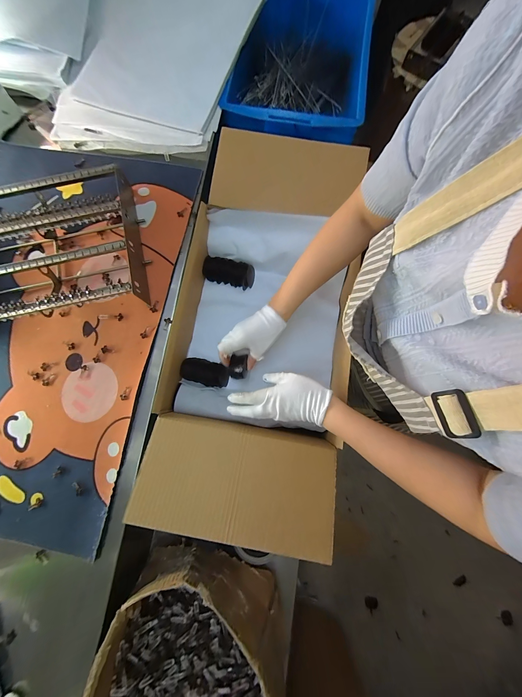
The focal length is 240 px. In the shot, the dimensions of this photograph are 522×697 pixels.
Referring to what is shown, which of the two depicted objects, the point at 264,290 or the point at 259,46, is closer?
the point at 264,290

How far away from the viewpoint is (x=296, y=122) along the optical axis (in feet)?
1.673

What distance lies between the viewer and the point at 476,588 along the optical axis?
1.148 meters

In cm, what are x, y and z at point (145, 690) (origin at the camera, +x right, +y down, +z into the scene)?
(-18.7, 55.3, 39.6)

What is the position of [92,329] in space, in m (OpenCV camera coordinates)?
(-0.298, -0.033, 0.433)

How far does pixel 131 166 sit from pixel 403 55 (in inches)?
55.28

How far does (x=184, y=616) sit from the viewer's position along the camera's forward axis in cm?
42.6

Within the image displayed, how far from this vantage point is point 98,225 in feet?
1.503

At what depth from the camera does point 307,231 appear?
49.1 centimetres

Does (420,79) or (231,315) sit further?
(420,79)

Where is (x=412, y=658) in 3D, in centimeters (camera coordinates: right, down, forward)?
(71.0, 145.4, 115.2)

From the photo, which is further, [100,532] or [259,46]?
[259,46]

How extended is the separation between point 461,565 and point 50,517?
1.718 metres

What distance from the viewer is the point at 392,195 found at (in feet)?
0.939

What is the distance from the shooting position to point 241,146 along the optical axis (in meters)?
0.483

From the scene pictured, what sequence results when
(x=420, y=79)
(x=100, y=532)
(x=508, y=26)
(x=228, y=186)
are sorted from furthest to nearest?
(x=420, y=79) > (x=228, y=186) > (x=100, y=532) > (x=508, y=26)

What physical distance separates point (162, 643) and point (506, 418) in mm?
613

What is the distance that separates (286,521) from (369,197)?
1.513ft

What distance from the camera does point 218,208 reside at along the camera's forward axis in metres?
0.489

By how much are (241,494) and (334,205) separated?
58.3 cm

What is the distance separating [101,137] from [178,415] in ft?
1.947

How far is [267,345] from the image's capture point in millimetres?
442

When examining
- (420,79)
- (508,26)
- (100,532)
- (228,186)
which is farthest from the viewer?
(420,79)
